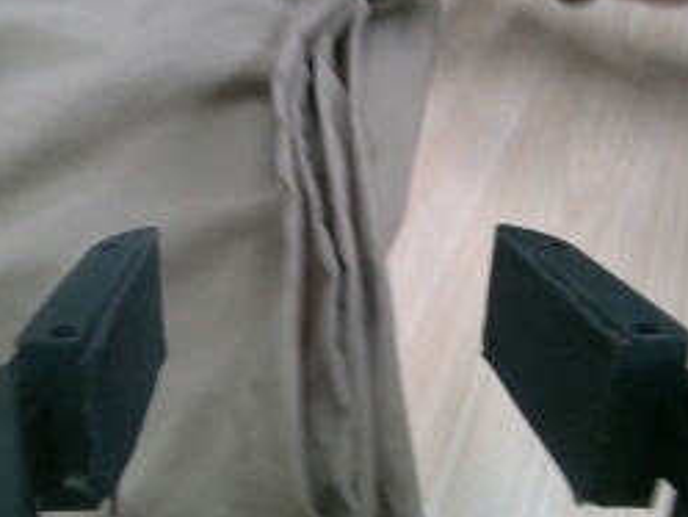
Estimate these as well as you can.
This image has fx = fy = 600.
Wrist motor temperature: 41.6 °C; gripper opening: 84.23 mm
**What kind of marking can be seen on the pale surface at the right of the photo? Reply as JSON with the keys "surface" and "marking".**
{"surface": "pale surface on the right", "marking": "wood grain streaks"}

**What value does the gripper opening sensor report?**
The gripper opening sensor reports 84.23 mm.

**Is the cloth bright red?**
No, the cloth is a dull grey-brown.

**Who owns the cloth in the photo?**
I can't tell from the photo who owns the cloth.

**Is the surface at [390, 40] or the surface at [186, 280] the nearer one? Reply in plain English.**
Pretty sure it's the surface at [186, 280].

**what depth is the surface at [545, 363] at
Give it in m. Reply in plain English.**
About 0.086 metres.

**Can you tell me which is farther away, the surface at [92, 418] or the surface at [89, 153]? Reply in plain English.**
I'd go with the surface at [89, 153].

